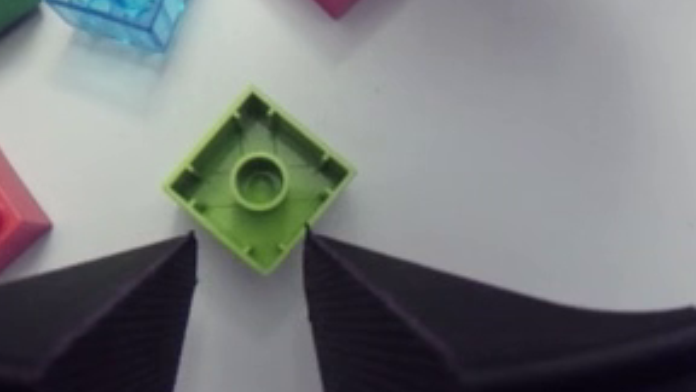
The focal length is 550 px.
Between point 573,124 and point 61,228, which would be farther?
point 573,124

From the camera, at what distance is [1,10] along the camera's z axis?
123 millimetres

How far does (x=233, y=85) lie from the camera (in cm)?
14.3

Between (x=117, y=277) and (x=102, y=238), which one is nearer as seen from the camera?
(x=117, y=277)

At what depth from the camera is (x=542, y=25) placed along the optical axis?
0.16 metres

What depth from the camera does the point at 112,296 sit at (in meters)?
0.06

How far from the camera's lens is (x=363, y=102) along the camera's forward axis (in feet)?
0.48

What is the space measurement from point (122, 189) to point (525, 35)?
0.12m

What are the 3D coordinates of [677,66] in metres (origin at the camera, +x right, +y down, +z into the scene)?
(0.117, -0.038, 0.163)

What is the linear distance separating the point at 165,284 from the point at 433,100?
9.3 cm

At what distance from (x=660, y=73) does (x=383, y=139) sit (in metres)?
0.10

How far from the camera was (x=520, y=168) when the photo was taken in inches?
6.00

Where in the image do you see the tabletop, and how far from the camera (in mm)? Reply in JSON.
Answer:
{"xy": [583, 143], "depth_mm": 156}

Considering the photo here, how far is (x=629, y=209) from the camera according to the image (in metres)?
0.16

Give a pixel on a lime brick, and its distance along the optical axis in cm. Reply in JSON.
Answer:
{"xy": [259, 180], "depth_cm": 12.8}

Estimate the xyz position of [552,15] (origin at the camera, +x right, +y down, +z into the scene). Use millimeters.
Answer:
(66, -53, 157)

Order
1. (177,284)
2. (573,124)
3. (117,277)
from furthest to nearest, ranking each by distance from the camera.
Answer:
(573,124)
(177,284)
(117,277)

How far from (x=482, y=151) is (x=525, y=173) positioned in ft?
0.05

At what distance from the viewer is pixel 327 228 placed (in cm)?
14.4
